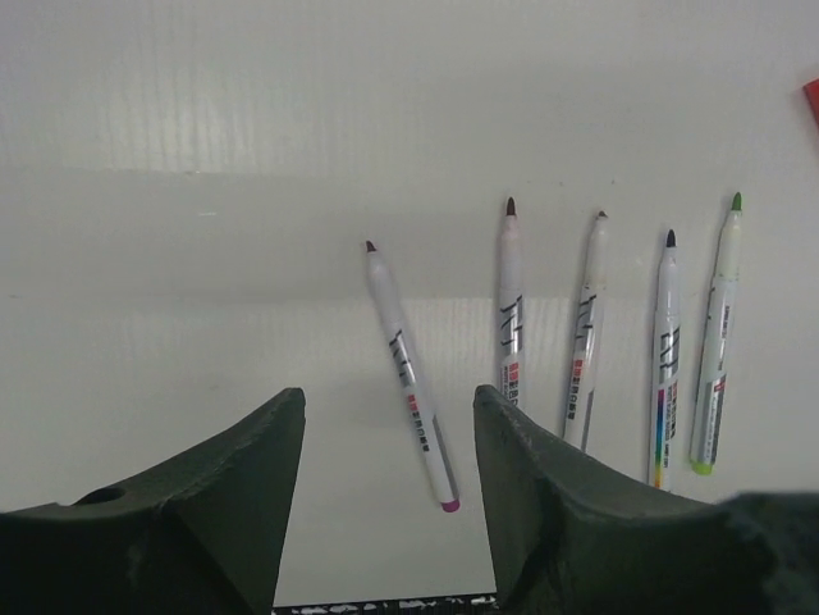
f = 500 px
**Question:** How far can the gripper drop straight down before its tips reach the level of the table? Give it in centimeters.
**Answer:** Roughly 6.3 centimeters

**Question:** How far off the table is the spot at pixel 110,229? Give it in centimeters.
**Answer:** Roughly 0.0 centimeters

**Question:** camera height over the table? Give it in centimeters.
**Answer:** Roughly 19.5 centimeters

